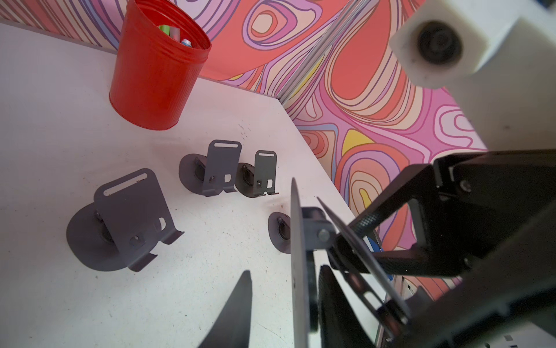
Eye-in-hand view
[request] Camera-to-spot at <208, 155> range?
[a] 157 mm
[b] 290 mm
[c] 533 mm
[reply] [b] 290 mm
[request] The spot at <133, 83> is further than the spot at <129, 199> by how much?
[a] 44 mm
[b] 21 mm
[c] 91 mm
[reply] [c] 91 mm
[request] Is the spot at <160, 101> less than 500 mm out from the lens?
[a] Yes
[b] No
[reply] [a] Yes
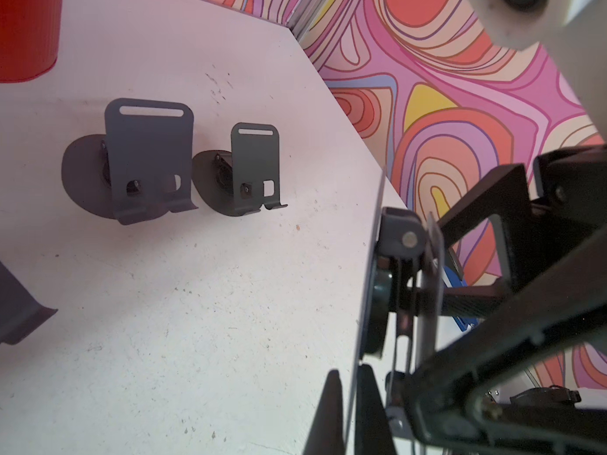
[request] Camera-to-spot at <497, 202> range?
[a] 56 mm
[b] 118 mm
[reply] [b] 118 mm
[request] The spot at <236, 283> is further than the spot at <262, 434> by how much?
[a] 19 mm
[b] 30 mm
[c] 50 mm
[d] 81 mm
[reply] [c] 50 mm
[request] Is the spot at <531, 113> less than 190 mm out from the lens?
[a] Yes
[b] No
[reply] [b] No
